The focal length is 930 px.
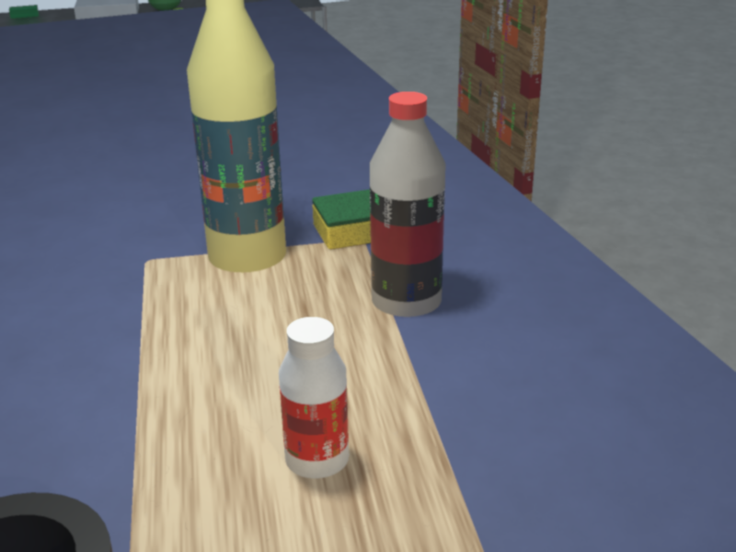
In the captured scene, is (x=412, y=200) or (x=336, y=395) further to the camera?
(x=412, y=200)

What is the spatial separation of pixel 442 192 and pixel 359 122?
47.4 cm

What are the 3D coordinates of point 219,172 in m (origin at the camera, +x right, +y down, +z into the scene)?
(-0.132, -0.092, 0.831)

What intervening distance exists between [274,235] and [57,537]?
395mm

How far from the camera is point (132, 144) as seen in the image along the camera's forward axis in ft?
3.819

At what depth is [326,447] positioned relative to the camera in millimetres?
622

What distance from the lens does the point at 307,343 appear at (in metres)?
0.588

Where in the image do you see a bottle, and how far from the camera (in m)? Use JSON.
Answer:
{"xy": [314, 400], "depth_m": 0.601}

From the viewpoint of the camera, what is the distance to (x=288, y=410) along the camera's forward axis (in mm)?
613

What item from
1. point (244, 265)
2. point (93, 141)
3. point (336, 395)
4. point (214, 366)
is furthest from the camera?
point (93, 141)

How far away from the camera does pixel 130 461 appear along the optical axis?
652 millimetres

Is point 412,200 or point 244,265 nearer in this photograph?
point 412,200

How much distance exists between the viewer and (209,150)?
2.706ft

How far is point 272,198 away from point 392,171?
15.6 cm

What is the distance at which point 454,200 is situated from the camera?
1013 millimetres

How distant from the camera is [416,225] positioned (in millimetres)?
765

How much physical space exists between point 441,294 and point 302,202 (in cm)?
25.0

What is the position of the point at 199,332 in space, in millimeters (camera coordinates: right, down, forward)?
(-143, 48, 792)
